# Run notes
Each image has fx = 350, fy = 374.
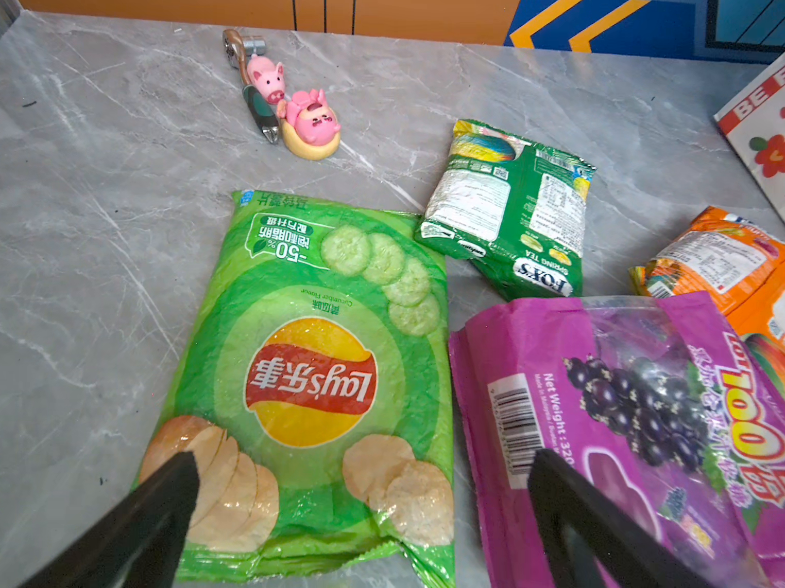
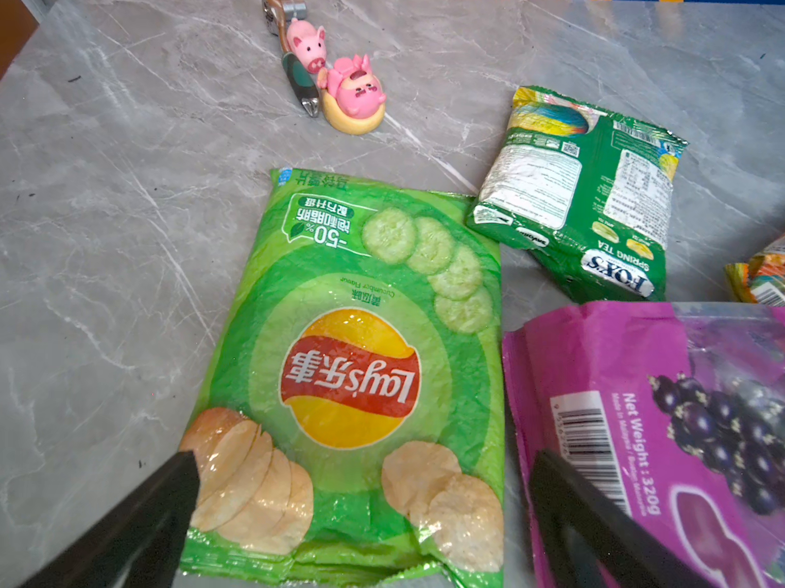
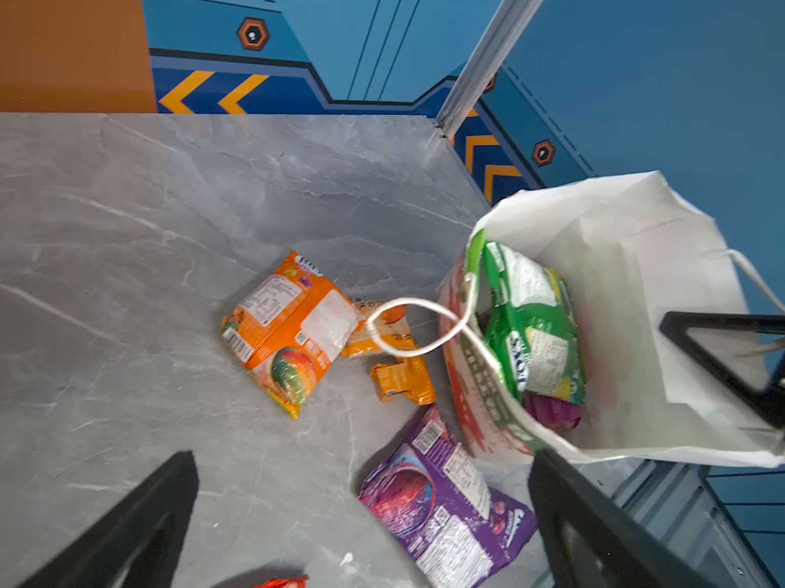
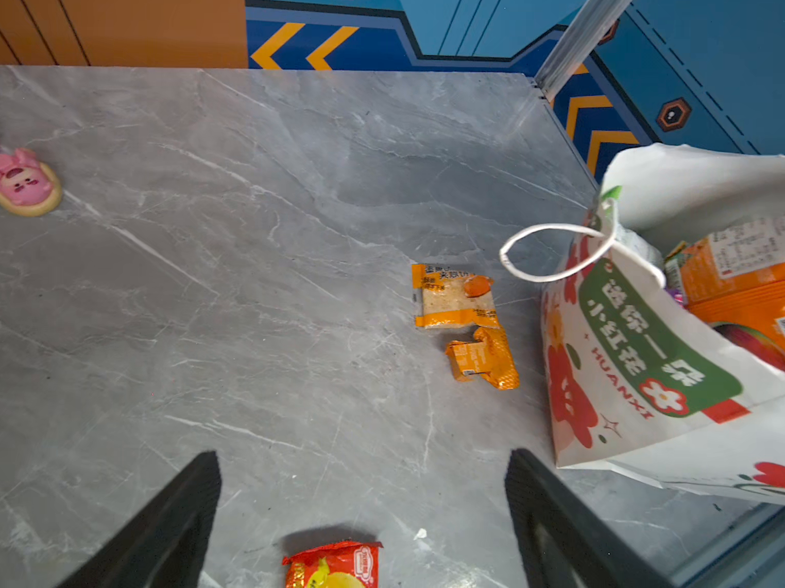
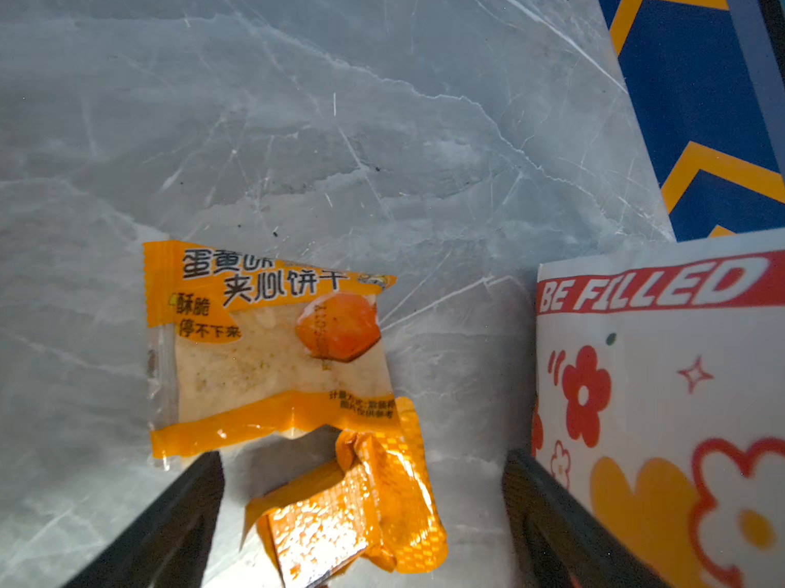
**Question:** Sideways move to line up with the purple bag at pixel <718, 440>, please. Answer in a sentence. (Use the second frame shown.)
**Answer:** It comes to 149 mm to the right.

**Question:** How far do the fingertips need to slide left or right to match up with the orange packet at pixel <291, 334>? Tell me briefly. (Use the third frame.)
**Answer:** Maybe 77 mm to the left.

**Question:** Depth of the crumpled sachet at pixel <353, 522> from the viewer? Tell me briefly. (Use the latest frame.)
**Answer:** Roughly 139 mm.

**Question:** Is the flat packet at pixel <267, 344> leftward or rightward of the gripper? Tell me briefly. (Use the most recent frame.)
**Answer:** Left, that's it.

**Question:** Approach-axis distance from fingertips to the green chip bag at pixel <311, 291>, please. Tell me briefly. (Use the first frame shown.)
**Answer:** 148 mm along the approach axis.

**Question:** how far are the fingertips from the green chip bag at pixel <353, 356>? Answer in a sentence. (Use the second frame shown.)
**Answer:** The green chip bag at pixel <353, 356> is 113 mm away.

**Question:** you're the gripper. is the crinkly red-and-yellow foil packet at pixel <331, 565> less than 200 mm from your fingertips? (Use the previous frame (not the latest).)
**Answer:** No

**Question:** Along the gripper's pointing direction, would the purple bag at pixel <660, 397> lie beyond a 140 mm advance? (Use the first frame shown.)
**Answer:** No

